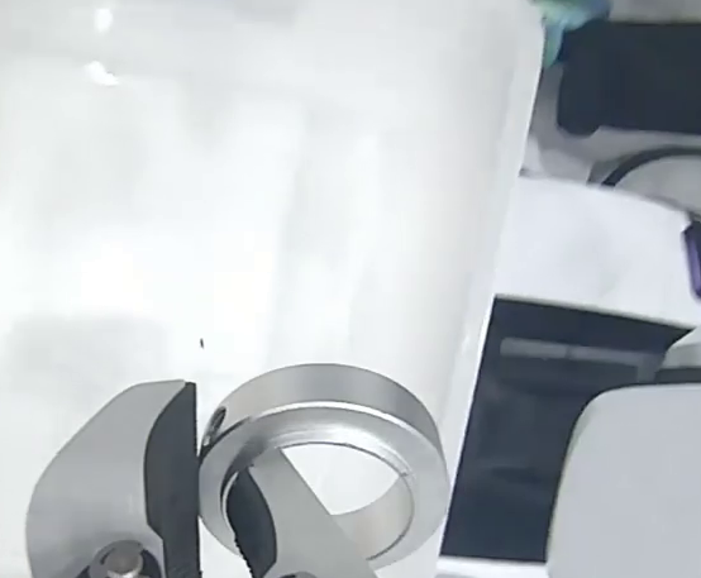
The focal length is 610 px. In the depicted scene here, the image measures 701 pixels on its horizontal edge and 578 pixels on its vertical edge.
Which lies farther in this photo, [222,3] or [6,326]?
[222,3]

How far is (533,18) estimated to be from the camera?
0.336 meters

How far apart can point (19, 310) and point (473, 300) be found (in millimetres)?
213

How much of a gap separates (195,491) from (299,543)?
28 millimetres

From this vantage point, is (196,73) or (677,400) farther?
(677,400)

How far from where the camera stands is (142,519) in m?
0.083

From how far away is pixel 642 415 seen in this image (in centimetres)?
36.7

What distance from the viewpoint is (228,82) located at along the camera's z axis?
0.278m

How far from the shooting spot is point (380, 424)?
11.2cm

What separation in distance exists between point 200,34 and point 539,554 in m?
0.693

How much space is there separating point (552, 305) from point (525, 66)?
46.4 centimetres

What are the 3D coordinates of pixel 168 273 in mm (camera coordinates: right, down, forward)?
(-78, -8, 264)

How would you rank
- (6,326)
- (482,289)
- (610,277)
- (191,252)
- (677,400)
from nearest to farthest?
(6,326) → (191,252) → (482,289) → (677,400) → (610,277)

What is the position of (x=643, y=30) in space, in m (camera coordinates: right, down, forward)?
(0.386, -0.338, 0.990)

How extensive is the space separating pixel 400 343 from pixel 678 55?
2.661ft

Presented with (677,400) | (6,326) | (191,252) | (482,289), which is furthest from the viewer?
(677,400)

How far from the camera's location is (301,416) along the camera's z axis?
0.361 feet

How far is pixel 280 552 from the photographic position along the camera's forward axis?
0.090 meters

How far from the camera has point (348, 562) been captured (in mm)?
92

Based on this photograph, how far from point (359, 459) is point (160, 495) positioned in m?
0.213

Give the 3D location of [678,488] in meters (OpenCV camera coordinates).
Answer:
(0.165, 0.100, 0.324)

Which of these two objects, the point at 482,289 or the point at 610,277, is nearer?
the point at 482,289

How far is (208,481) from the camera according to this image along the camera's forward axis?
114 millimetres
